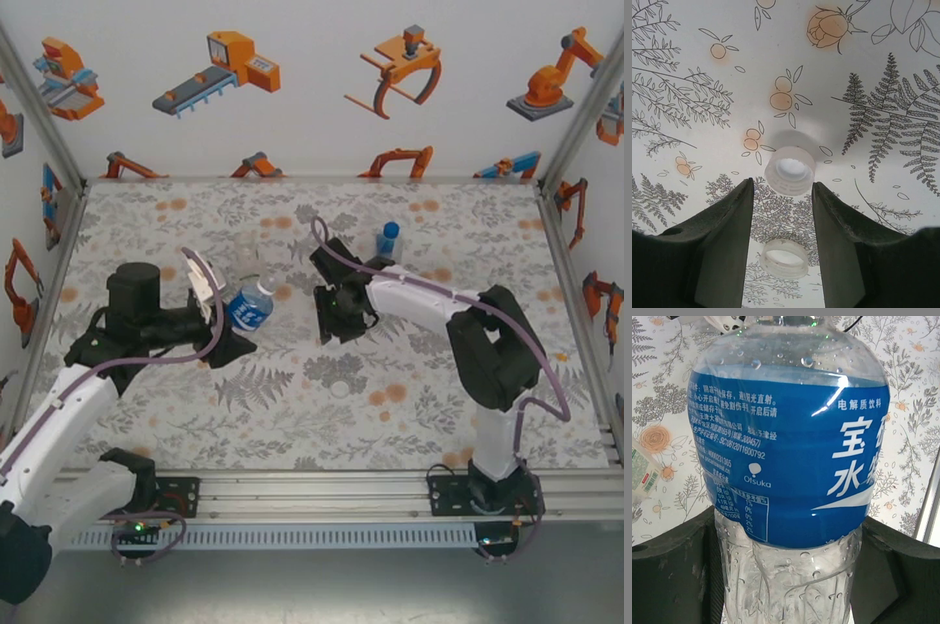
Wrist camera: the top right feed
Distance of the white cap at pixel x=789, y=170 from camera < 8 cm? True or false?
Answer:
False.
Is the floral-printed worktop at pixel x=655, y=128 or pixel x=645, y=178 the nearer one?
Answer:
The floral-printed worktop at pixel x=655, y=128.
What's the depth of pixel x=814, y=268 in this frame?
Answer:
Approx. 22.5 cm.
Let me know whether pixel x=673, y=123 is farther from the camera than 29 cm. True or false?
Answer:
False.
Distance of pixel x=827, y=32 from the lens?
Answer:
Approx. 12.0 cm.
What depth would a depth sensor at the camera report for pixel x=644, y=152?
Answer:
Approx. 18.6 cm.
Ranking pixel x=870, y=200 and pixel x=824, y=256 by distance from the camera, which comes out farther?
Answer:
Pixel x=870, y=200.
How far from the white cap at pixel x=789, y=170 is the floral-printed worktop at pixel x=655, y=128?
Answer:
Approx. 9.6 cm.
